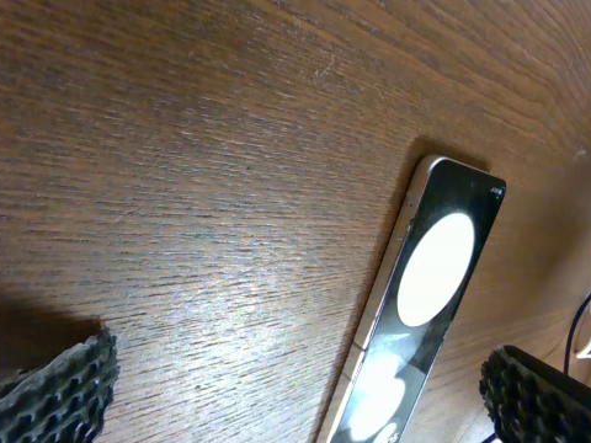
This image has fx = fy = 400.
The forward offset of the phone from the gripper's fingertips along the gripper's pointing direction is 82mm.
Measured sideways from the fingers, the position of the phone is 62mm to the right.
